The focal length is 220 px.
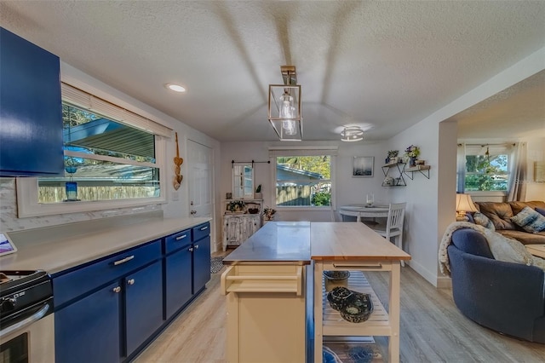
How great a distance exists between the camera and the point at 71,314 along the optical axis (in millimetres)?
1172

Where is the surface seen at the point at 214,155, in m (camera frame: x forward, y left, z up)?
(4.44, 1.17, 0.52)

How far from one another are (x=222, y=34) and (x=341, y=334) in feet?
6.39

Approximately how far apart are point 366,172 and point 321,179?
0.94 m

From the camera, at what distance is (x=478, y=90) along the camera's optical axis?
6.79ft

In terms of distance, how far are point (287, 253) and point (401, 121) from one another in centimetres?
286

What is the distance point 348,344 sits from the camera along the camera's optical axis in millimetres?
1768

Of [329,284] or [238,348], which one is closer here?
[238,348]

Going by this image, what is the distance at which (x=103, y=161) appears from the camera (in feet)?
6.91

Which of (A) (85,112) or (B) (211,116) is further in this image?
(B) (211,116)

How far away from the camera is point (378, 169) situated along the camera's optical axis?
4.62 meters

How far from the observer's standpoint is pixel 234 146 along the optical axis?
4.74 m

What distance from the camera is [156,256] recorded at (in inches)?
71.6

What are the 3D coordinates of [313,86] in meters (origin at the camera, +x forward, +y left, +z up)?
(2.04, -0.38, 0.88)

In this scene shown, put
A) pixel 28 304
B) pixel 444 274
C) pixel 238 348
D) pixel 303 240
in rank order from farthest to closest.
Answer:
pixel 444 274 → pixel 303 240 → pixel 238 348 → pixel 28 304

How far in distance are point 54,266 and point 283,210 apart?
3873 mm

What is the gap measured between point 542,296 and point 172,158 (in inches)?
152

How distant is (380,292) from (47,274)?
2923 mm

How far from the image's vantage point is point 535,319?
5.65 ft

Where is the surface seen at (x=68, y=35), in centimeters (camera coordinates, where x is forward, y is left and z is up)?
(136, 126, 90)

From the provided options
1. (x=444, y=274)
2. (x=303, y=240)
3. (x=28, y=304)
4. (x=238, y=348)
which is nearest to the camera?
(x=28, y=304)

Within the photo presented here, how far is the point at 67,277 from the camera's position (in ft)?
3.79

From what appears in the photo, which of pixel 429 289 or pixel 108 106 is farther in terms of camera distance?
pixel 429 289
